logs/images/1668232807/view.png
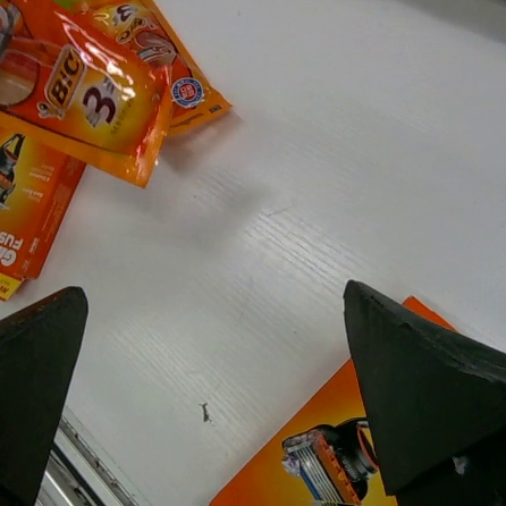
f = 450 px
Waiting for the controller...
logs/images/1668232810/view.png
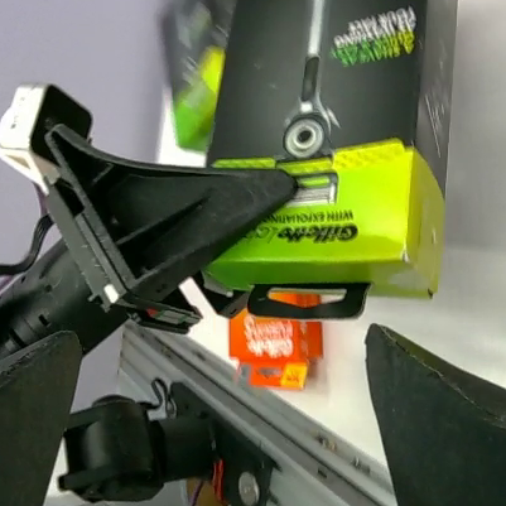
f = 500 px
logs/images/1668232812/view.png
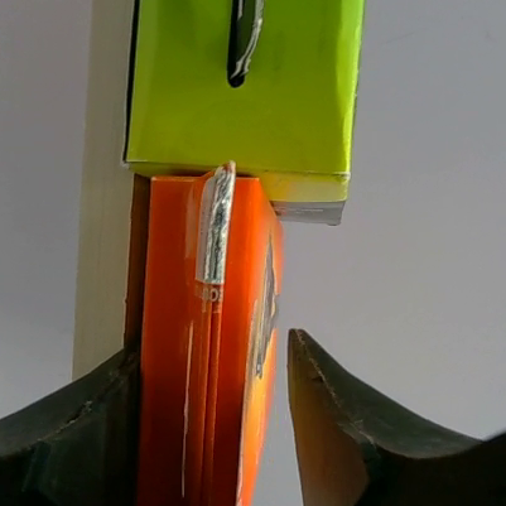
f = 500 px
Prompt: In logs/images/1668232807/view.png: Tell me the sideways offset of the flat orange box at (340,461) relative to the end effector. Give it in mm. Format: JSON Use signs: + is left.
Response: {"left_mm": -66}

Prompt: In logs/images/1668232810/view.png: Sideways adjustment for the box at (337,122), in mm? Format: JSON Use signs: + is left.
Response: {"left_mm": -46}

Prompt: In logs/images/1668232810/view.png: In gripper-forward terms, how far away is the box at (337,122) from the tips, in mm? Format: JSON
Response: {"estimate_mm": 96}

